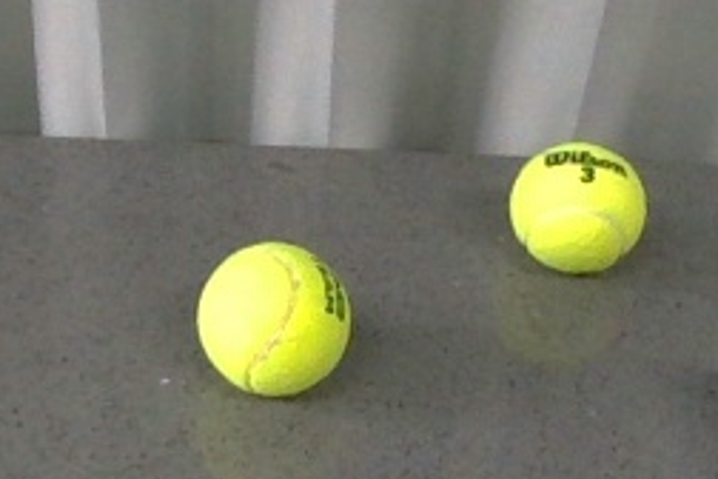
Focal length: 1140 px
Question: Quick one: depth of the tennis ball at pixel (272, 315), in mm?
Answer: 478 mm

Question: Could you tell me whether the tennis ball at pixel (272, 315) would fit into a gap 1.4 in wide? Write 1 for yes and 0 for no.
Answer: 0

